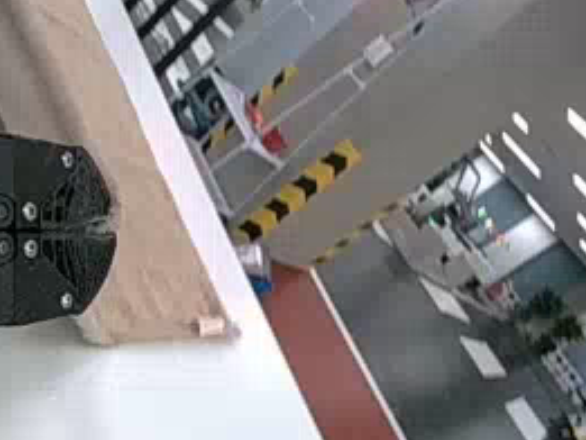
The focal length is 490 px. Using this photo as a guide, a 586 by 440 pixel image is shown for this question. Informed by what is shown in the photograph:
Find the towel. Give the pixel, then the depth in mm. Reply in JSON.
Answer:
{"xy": [142, 252], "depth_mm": 378}

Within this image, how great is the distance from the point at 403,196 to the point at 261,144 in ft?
3.410

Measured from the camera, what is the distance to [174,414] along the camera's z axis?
0.326 metres

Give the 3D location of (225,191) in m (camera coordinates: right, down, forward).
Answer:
(-0.371, -0.152, 2.665)

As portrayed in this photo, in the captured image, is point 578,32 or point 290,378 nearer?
point 290,378

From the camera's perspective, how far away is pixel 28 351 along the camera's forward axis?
26.9 cm

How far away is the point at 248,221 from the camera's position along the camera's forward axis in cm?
254.2

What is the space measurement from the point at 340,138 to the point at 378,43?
1.665ft

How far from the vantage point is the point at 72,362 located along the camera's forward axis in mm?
288

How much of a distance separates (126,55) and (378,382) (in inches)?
108.33

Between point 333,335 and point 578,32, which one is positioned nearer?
point 578,32

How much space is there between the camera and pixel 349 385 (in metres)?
2.643

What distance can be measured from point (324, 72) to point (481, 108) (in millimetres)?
831

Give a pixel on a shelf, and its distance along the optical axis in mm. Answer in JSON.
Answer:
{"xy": [257, 138], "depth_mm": 2232}

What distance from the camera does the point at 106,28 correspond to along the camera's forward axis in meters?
0.703

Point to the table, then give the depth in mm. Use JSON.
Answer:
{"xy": [156, 420], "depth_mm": 309}

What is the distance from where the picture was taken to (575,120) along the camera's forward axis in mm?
5863

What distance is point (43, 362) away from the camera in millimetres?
272

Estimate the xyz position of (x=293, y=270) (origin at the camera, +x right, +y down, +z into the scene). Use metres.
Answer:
(-0.003, 0.317, 3.051)

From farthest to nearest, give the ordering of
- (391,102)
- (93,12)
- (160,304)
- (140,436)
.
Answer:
(391,102), (93,12), (160,304), (140,436)
